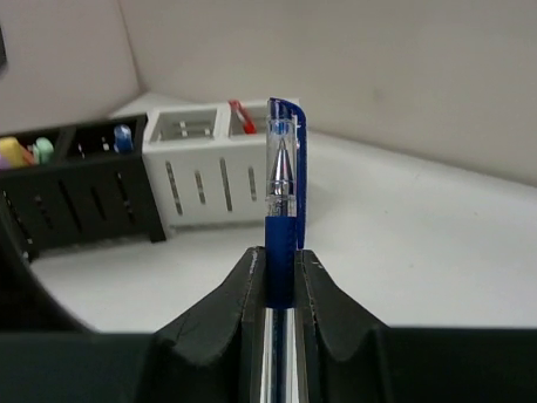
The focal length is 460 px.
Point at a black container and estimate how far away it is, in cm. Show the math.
Position in the image: (90, 196)
Endpoints: (67, 126), (84, 243)
Size in pixels = √((84 − 67)² + (243 − 126)²) = 118 px
Physical size ≈ 14.4 cm
Distance = focal length × physical size / size in pixels = 460 × 14.4 / 118 = 56.1 cm
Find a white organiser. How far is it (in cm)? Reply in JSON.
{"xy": [205, 166], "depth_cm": 52.6}
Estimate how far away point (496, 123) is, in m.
0.60
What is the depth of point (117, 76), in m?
0.88
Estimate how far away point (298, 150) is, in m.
0.15
